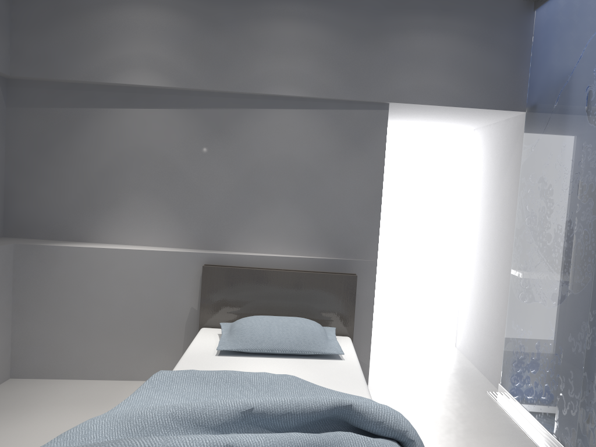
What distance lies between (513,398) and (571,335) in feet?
2.86

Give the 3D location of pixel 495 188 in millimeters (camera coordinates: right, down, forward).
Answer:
(1555, -273, 4063)

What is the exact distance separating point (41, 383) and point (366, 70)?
2.99 meters

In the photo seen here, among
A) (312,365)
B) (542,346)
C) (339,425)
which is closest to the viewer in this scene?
(339,425)

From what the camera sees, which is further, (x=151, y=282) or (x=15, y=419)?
(x=151, y=282)

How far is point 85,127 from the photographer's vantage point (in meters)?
3.58

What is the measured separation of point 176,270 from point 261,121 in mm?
1174

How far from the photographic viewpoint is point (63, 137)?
11.7ft

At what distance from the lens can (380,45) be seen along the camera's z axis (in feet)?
11.5

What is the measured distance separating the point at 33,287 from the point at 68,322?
0.32m

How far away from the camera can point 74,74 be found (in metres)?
3.45

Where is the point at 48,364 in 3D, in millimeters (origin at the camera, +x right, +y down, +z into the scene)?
(-1665, 936, 3437)

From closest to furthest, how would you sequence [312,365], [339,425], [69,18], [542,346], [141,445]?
1. [141,445]
2. [339,425]
3. [312,365]
4. [542,346]
5. [69,18]

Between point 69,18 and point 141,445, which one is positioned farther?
point 69,18

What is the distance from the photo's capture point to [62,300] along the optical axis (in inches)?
134

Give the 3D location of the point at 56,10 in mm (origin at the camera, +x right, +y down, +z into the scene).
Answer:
(-1601, -1408, 3416)

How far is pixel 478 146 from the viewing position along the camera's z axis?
4.51 m

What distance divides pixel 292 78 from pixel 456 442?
2.48 meters

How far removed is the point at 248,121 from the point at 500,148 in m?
1.97

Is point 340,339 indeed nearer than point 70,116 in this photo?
Yes

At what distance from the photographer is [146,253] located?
3.45 m

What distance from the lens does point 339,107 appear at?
357cm

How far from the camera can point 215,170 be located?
3.60 m
